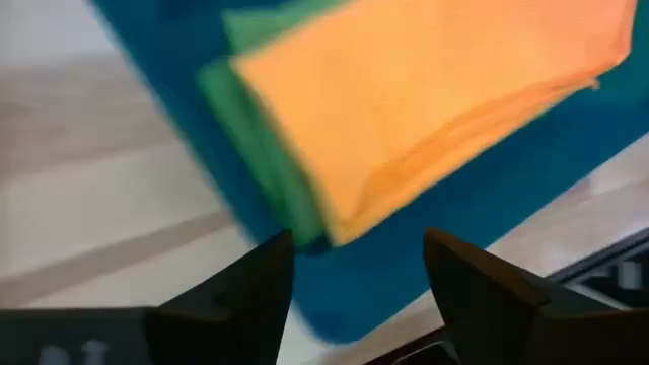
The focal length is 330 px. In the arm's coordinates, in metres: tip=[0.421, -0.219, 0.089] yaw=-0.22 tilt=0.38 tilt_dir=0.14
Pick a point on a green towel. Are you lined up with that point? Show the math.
Green towel: at (254, 25)
Going straight down, the gripper lands at: (321, 212)
Offset right in the image ≈ -0.022 m
Offset up in the image ≈ 0.079 m
Image right, in the arm's axes = (cos(yaw), sin(yaw)) = (cos(-0.22), sin(-0.22)) = (0.976, -0.218)
Image up, in the arm's axes = (-sin(yaw), cos(yaw)) = (0.218, 0.976)
Move = offset right × image right + offset up × image up = -0.022 × (0.976, -0.218) + 0.079 × (0.218, 0.976) = (-0.004, 0.082) m
Goal = tip + move = (0.421, -0.219) + (-0.004, 0.082) = (0.417, -0.137) m
Distance to move = √((-0.004)² + 0.082²) = 0.082 m
Lined up (within 0.02 m)? 0.082 ≥ 0.02, so no
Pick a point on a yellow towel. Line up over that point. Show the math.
Yellow towel: at (402, 81)
Going straight down, the gripper lands at: (321, 212)
Offset right in the image ≈ 0.040 m
Offset up in the image ≈ 0.056 m
Image right, in the arm's axes = (cos(yaw), sin(yaw)) = (cos(-0.22), sin(-0.22)) = (0.976, -0.218)
Image up, in the arm's axes = (-sin(yaw), cos(yaw)) = (0.218, 0.976)
Move = offset right × image right + offset up × image up = 0.040 × (0.976, -0.218) + 0.056 × (0.218, 0.976) = (0.051, 0.046) m
Goal = tip + move = (0.421, -0.219) + (0.051, 0.046) = (0.472, -0.173) m
Distance to move = √(0.051² + 0.046²) = 0.069 m
Lined up to begin with (within 0.02 m)? 0.069 ≥ 0.02, so no
